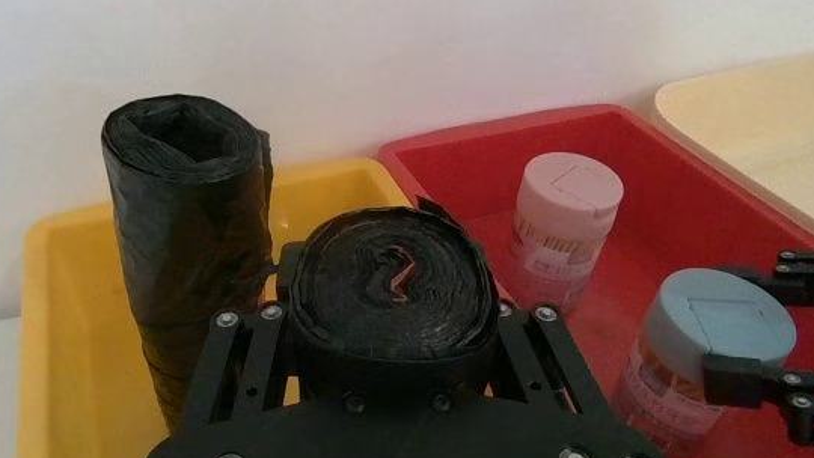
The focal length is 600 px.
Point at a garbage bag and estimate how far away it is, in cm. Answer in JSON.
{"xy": [187, 163], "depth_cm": 17.7}
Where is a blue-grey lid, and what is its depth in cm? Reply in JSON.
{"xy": [706, 311], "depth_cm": 24.6}
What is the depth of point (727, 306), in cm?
24.7
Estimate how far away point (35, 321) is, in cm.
25.5
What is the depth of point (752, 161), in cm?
51.6
